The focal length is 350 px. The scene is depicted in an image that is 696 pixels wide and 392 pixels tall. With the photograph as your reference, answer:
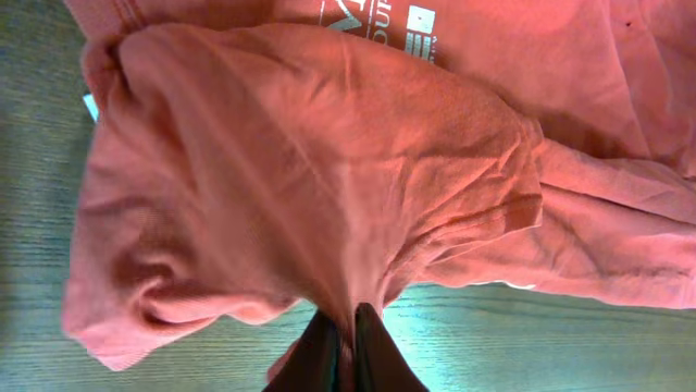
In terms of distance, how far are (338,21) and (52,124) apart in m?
0.126

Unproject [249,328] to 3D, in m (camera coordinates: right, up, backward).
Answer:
(-0.053, -0.069, -0.186)

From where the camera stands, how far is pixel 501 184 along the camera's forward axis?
0.194 meters

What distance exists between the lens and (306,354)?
66mm

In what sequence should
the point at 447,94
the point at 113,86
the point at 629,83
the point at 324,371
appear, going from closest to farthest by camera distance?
the point at 324,371, the point at 113,86, the point at 447,94, the point at 629,83

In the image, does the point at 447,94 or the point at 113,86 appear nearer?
the point at 113,86

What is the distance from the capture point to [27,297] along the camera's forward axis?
148 mm

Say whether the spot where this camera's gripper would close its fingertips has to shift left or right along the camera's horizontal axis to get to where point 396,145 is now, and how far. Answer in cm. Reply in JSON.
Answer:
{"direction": "right", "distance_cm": 2.4}

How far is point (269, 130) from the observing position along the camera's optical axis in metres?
0.146

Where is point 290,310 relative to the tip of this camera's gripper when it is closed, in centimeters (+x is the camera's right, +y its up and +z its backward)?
(-3.1, -2.8, -9.7)

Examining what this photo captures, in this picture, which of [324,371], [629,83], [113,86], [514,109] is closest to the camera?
[324,371]

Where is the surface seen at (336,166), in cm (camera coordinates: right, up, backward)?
(-0.6, 1.4, -16.0)

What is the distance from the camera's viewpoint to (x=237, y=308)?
0.158 metres

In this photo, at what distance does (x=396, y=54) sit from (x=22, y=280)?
0.619ft

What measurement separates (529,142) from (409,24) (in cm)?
9.4

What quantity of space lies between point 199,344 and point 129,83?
127mm

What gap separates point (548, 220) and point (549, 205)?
0.010 meters

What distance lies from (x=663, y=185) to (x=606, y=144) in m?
0.050

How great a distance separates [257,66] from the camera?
0.141m

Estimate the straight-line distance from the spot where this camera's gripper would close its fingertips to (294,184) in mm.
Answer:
70

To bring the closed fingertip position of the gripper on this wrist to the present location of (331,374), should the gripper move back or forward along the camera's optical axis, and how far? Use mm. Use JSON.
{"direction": "back", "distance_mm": 26}

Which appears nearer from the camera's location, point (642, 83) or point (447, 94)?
point (447, 94)

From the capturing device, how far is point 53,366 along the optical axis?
0.158 metres

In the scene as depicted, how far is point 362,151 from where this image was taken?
16.5 centimetres

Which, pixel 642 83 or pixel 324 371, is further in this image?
pixel 642 83

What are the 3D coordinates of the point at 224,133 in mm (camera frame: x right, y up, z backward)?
(-49, 25, -138)

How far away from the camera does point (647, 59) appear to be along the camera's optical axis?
0.231 m
